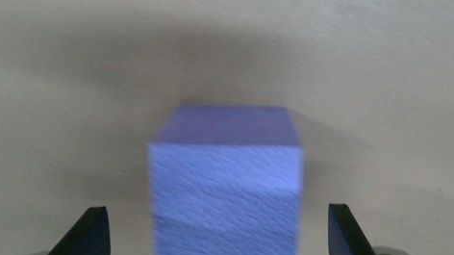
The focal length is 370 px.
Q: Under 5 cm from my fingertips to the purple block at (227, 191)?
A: Yes.
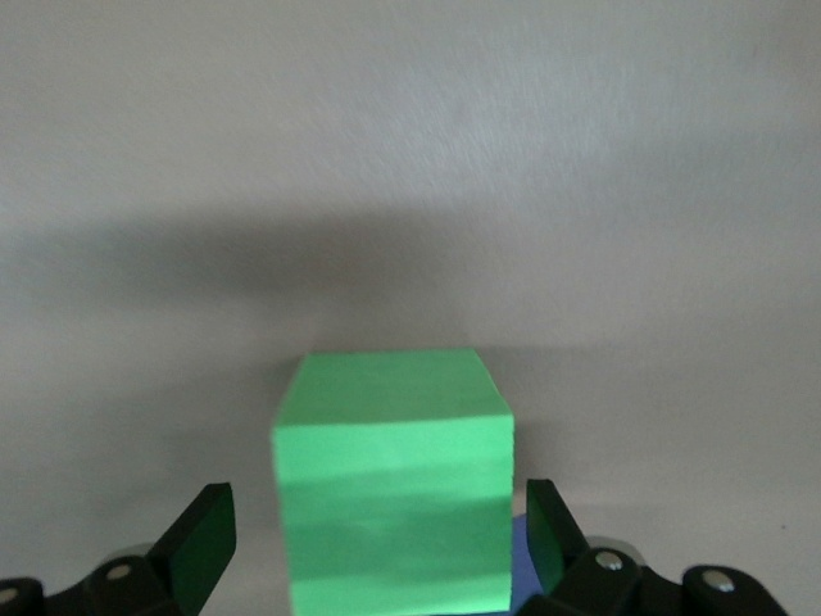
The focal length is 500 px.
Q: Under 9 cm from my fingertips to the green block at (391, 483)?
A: Yes.
